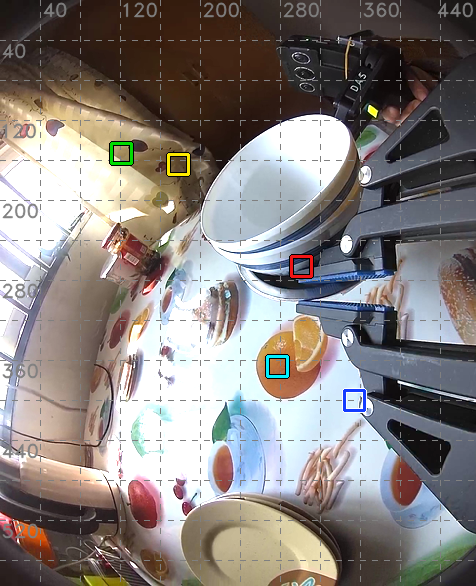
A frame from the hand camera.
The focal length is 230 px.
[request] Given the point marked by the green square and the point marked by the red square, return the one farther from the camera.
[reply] The point marked by the green square
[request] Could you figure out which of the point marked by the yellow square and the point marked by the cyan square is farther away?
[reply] The point marked by the yellow square
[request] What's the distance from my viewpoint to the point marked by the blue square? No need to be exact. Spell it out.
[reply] One hundred forty-four millimetres
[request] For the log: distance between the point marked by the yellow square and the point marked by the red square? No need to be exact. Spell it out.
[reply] Seven hundred forty-seven millimetres
